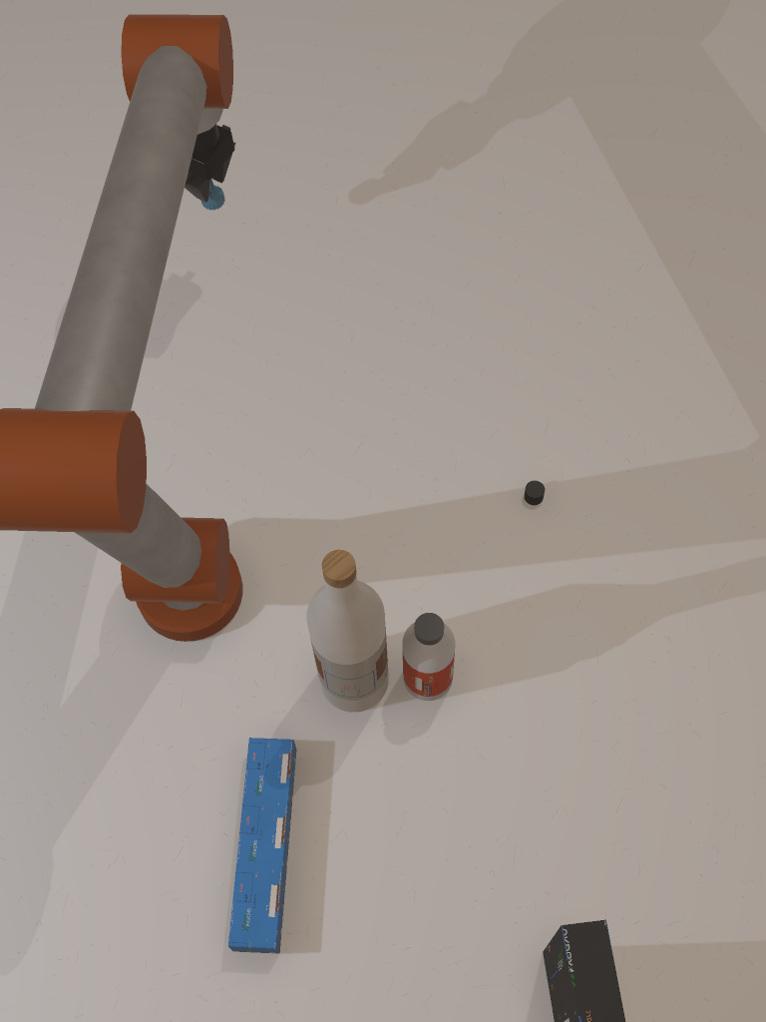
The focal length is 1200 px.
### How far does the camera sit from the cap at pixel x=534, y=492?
Looks like 4.6 ft.

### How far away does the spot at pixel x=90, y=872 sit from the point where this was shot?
4.1 ft, roughly.

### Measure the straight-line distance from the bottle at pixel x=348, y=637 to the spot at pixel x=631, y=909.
Looks like 1.3 ft.

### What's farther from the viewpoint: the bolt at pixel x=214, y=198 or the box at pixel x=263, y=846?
The bolt is further away.

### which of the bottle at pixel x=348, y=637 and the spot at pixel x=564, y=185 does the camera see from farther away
the spot at pixel x=564, y=185

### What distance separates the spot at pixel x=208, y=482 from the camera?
It's roughly 4.7 ft from the lens.

